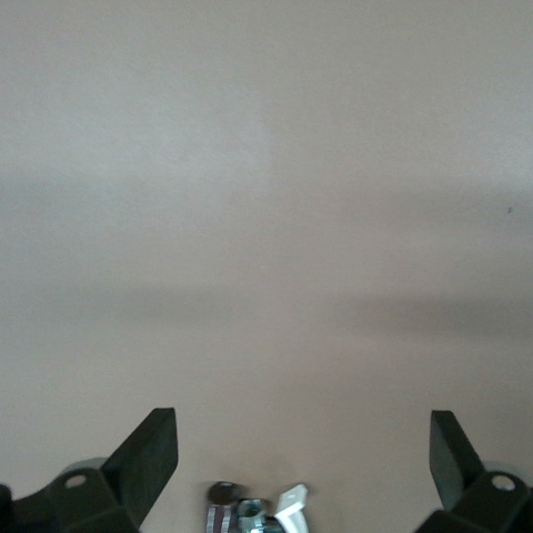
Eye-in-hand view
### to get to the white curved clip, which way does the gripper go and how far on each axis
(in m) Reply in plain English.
To get to the white curved clip: 0.026 meters to the left, 0.177 meters down and 0.205 meters forward.

